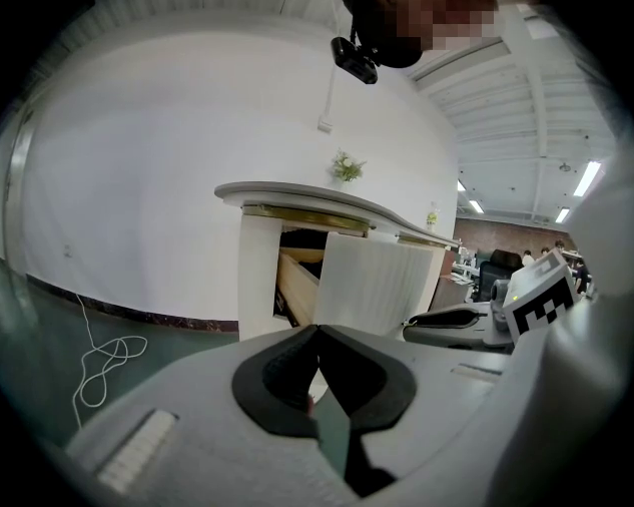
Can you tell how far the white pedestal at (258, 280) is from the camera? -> Depth: 334 mm.
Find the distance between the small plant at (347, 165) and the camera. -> The depth is 672 mm.
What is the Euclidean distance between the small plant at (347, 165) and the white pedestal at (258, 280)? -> Looks like 658 mm.
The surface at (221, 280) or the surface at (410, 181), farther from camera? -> It's the surface at (410, 181).
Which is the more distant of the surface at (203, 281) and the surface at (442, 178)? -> The surface at (442, 178) is farther.
